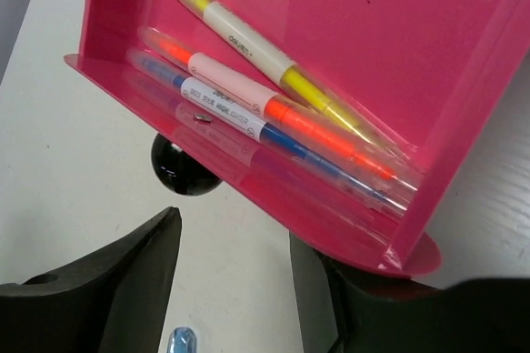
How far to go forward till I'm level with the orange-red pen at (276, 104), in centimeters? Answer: That'd be 1.3 cm.
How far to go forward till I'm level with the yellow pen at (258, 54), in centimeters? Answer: That'd be 3.2 cm.
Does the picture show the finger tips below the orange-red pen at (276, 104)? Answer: Yes.
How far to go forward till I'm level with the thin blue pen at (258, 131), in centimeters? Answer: That'd be 0.8 cm.
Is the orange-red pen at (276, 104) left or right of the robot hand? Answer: That's right.
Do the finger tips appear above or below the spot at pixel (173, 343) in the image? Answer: In the image, the finger tips are above the spot at pixel (173, 343).
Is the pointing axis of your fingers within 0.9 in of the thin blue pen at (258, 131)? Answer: No
